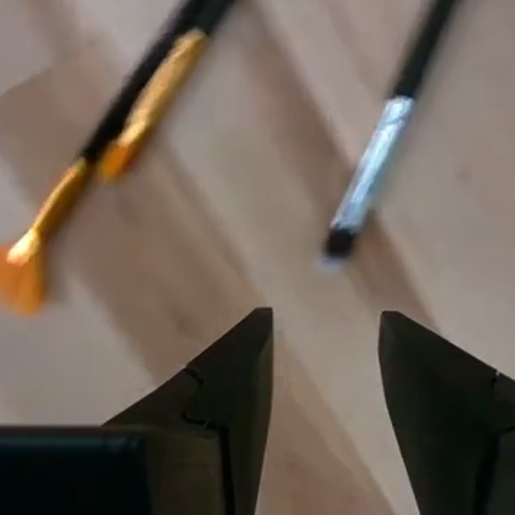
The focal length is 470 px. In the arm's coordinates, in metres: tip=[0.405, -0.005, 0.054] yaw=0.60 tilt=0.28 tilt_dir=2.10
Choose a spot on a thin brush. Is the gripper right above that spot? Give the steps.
Thin brush: at (9, 274)
Spot straight below the gripper: (315, 309)
Error right in the picture ≈ -0.092 m
Error up in the picture ≈ 0.013 m
Picture right, in the arm's axes = (cos(yaw), sin(yaw)) = (cos(0.60), sin(0.60)) = (0.825, 0.565)
Picture up, in the arm's axes = (-sin(yaw), cos(yaw)) = (-0.565, 0.825)
Move = error right · picture right + error up · picture up = -0.092 · (0.825, 0.565) + 0.013 · (-0.565, 0.825) = (-0.083, -0.041) m
New position = tip + move = (0.405, -0.005) + (-0.083, -0.041) = (0.322, -0.046) m
Distance to move = √((-0.083)² + (-0.041)²) = 0.093 m
Lined up (within 0.02 m)? 0.093 ≥ 0.02, so no
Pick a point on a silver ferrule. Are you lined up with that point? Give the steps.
Silver ferrule: at (397, 110)
Spot straight below the gripper: (315, 309)
Error right in the picture ≈ 0.026 m
Error up in the picture ≈ 0.062 m
Picture right, in the arm's axes = (cos(yaw), sin(yaw)) = (cos(0.60), sin(0.60)) = (0.825, 0.565)
Picture up, in the arm's axes = (-sin(yaw), cos(yaw)) = (-0.565, 0.825)
Move = error right · picture right + error up · picture up = 0.026 · (0.825, 0.565) + 0.062 · (-0.565, 0.825) = (-0.014, 0.066) m
New position = tip + move = (0.405, -0.005) + (-0.014, 0.066) = (0.391, 0.061) m
Distance to move = √((-0.014)² + 0.066²) = 0.067 m
Lined up (within 0.02 m)? 0.067 ≥ 0.02, so no
